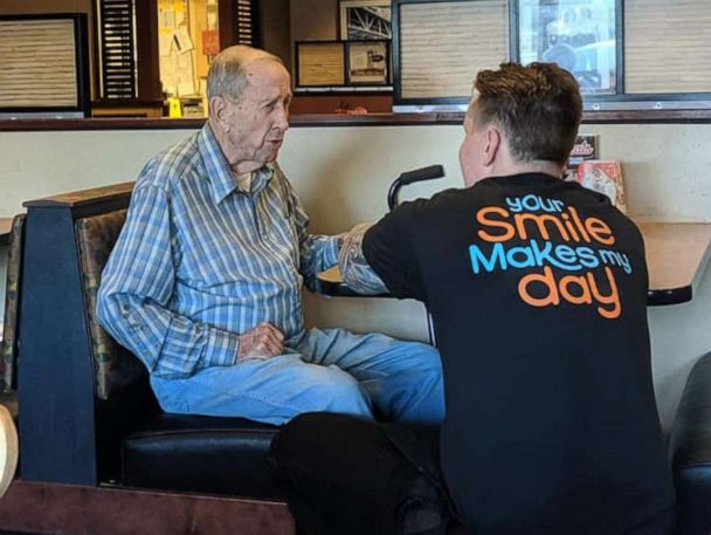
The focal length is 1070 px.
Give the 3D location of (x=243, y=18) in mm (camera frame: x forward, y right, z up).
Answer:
(8148, -854, 1904)

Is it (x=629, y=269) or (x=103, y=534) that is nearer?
(x=629, y=269)

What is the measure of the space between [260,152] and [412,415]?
0.67 m

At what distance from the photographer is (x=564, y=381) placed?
151 cm

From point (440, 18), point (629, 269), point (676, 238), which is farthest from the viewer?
point (440, 18)

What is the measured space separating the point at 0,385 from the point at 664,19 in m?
2.01

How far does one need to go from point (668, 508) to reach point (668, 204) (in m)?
1.47

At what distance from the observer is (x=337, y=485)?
1.75 m

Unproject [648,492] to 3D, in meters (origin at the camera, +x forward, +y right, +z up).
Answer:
(1.57, 0.43, -0.33)

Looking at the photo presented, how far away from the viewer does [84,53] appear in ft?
11.1

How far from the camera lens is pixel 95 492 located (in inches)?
89.7

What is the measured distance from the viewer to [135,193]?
85.9 inches

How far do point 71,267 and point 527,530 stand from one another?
1119 mm

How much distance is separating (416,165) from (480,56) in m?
0.37

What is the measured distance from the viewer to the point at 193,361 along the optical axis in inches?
85.9

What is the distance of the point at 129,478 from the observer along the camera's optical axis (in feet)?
7.42

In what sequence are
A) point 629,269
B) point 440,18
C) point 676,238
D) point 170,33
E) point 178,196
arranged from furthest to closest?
point 170,33, point 440,18, point 676,238, point 178,196, point 629,269

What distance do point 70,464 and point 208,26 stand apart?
6642 millimetres

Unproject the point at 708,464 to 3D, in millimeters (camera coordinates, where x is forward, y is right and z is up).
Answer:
(1971, 652, -363)

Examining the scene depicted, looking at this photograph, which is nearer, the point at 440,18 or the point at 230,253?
the point at 230,253

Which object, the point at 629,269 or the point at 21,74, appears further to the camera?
the point at 21,74

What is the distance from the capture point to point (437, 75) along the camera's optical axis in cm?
311

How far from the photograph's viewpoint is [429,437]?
180 cm
